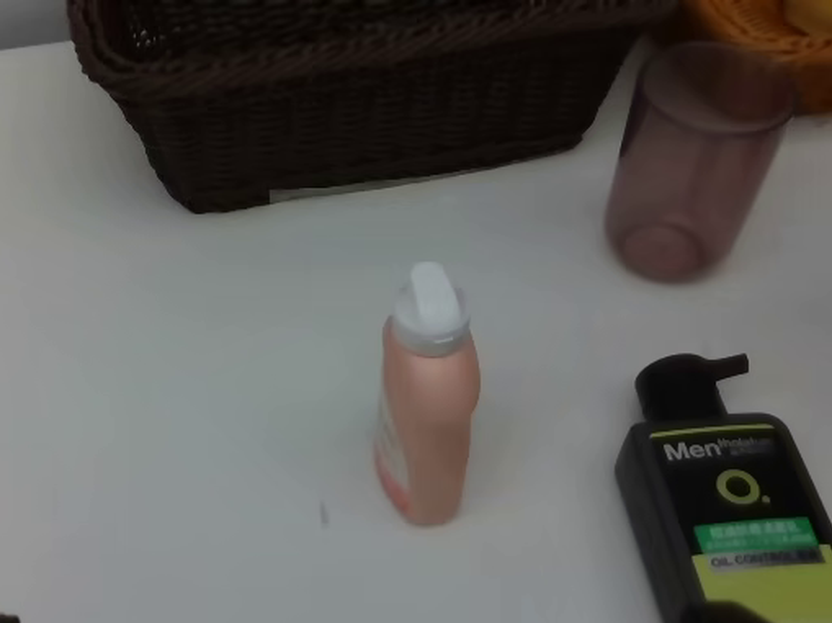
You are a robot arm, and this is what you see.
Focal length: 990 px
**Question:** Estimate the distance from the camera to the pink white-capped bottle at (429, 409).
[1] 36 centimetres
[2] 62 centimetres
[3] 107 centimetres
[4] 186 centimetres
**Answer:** [1]

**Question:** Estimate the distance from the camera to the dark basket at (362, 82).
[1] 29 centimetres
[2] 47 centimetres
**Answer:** [2]

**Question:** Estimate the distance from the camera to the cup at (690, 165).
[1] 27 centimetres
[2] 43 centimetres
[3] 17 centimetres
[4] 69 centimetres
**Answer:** [2]

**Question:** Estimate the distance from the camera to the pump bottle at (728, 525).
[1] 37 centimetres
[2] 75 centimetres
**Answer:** [1]

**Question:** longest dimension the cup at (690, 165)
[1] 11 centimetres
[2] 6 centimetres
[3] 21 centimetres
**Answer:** [1]

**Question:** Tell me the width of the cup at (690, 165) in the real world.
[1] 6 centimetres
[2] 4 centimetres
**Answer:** [1]

